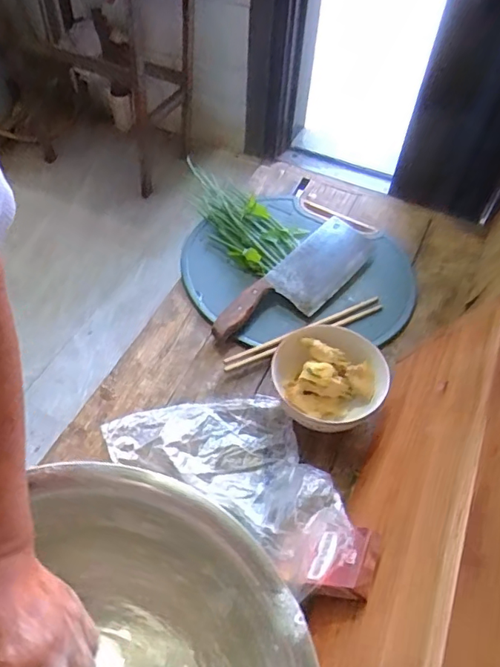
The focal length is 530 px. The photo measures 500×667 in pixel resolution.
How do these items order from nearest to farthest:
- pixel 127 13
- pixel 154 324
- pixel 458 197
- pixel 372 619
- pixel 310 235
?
pixel 372 619, pixel 154 324, pixel 310 235, pixel 458 197, pixel 127 13

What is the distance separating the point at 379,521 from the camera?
0.529m

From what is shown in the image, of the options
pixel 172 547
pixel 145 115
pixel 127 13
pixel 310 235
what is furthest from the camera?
pixel 145 115

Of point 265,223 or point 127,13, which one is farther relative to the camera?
point 127,13

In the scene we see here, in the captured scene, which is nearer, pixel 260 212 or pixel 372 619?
pixel 372 619

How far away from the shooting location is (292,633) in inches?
16.02

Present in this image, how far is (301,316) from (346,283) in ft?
0.298

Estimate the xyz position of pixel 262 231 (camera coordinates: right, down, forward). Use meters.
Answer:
(0.020, -0.158, 0.826)

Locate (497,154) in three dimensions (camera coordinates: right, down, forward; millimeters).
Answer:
(514, -371, 1108)

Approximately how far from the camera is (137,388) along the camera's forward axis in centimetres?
68.7

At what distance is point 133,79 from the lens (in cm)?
168.2

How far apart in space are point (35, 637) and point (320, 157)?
1.890 meters

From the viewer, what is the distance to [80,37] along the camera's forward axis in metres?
1.708

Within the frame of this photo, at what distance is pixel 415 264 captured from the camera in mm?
859

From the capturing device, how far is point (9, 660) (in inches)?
13.78

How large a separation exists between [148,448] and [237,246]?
349 millimetres

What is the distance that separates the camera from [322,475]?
56.9 centimetres

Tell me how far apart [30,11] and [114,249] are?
0.822 metres

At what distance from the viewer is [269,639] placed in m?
0.440

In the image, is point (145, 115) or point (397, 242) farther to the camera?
point (145, 115)

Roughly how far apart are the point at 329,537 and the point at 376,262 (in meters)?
0.464

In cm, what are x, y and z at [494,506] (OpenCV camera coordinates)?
(18.3, 12.9, 39.9)

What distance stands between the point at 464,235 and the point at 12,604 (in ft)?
2.730
